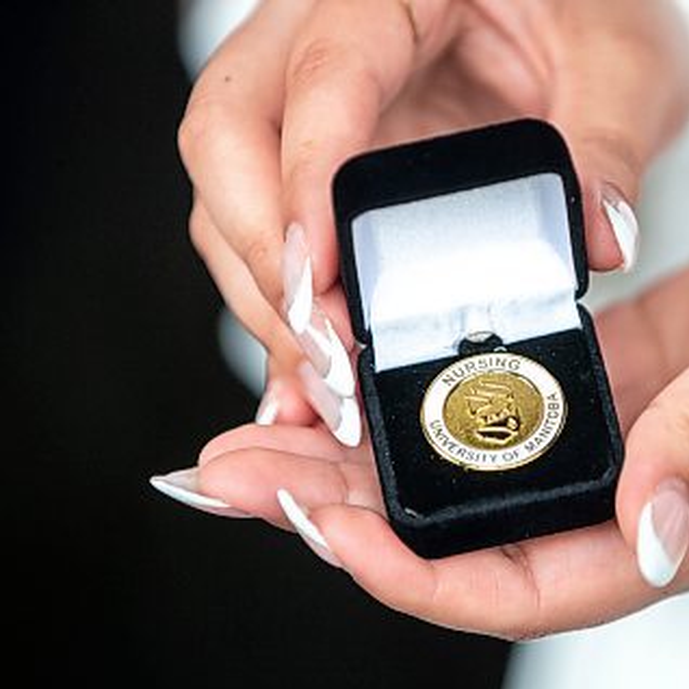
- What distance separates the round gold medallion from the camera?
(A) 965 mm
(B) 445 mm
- B
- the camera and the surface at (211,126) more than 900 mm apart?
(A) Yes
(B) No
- B
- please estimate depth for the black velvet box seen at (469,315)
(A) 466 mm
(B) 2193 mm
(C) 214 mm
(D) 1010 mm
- A
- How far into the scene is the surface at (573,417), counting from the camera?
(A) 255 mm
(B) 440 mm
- B
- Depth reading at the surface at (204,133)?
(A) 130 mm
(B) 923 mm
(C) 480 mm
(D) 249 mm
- C
